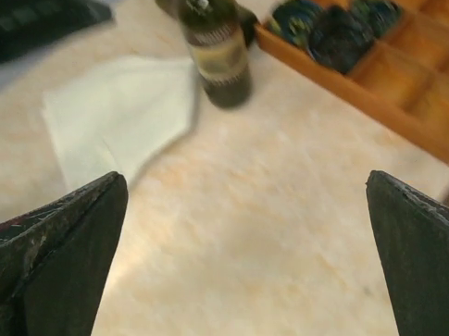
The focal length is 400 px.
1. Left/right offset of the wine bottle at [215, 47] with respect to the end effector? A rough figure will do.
For the fingers to line up with the wine bottle at [215, 47], the hand should shift 5 cm left.
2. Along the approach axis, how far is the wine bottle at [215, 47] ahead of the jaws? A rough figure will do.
The wine bottle at [215, 47] lies ahead of the gripper tips, along the gripper axis, by 30 cm.
